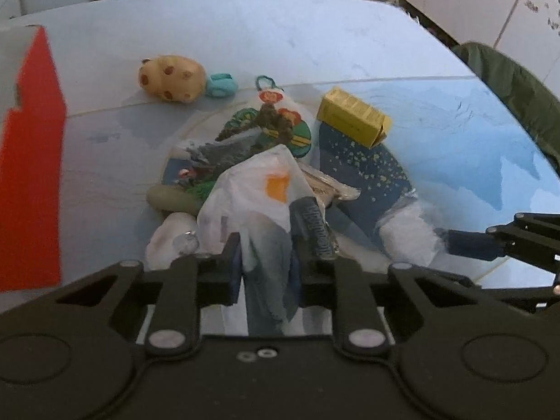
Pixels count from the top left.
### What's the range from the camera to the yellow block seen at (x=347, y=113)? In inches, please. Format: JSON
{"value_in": 13.6}

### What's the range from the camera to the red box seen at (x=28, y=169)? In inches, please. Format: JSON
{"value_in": 7.7}

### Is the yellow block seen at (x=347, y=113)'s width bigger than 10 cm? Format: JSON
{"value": false}

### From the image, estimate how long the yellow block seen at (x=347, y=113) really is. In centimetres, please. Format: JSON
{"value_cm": 7.8}

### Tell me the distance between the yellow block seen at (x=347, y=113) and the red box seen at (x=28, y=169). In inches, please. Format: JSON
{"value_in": 11.7}

